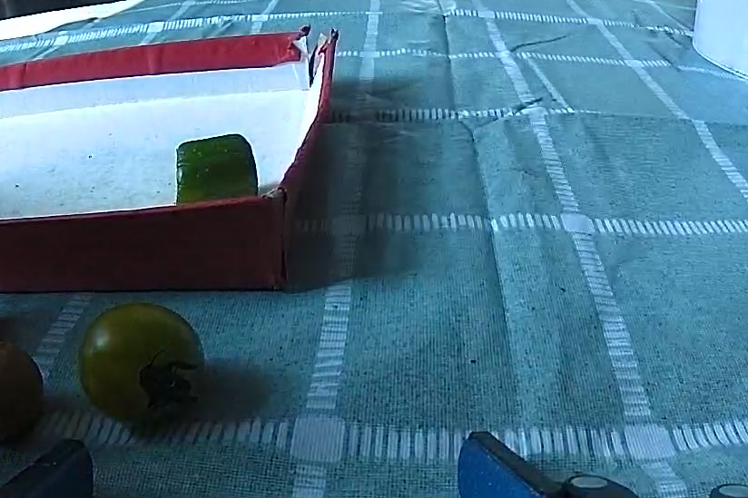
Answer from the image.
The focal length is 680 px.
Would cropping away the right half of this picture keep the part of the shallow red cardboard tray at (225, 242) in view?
yes

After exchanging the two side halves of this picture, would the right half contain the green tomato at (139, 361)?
yes

